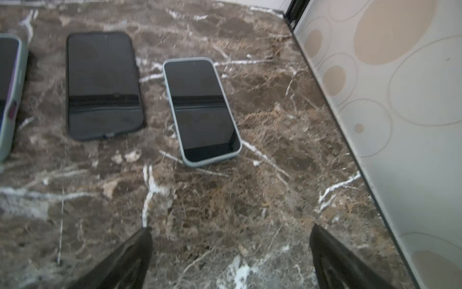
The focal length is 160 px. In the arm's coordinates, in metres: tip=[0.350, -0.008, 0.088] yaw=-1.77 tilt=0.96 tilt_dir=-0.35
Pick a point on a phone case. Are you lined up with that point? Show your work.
Phone case: pixel (191, 164)
Spot straight below the gripper: (212, 234)
Gap right in the image: about -0.028 m
Gap up in the image: about 0.065 m
Image right, in the arm's axes = (cos(yaw), sin(yaw)) = (cos(-1.77), sin(-1.77)) = (-0.198, -0.980)
Image up, in the arm's axes = (-sin(yaw), cos(yaw)) = (0.980, -0.198)
Move = gap right * image right + gap up * image up = -0.028 * (-0.198, -0.980) + 0.065 * (0.980, -0.198) = (0.069, 0.015) m
Target = tip + move = (0.350, -0.008) + (0.069, 0.015) = (0.419, 0.007) m
Length of the move = sqrt(0.069^2 + 0.015^2) = 0.071 m
Lined up (within 0.02 m)? 0.071 >= 0.02, so no
